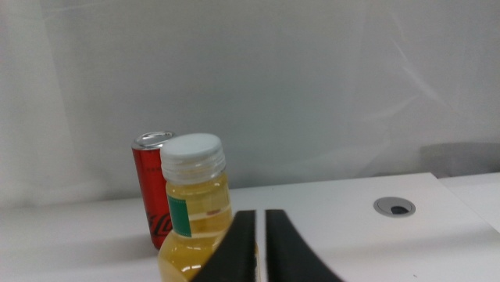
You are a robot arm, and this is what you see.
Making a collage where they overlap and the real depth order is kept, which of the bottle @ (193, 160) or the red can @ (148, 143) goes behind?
The red can

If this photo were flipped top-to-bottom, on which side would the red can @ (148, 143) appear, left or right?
Left

